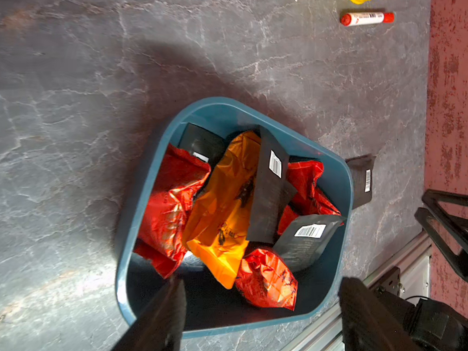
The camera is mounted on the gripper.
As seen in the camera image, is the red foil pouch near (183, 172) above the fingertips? yes
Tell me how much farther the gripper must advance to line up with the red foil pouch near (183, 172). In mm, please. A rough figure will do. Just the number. 111
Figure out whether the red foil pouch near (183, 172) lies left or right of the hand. left
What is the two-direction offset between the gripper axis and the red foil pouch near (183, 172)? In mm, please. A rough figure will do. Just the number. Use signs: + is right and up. [-61, -24]
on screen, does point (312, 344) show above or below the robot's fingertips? below
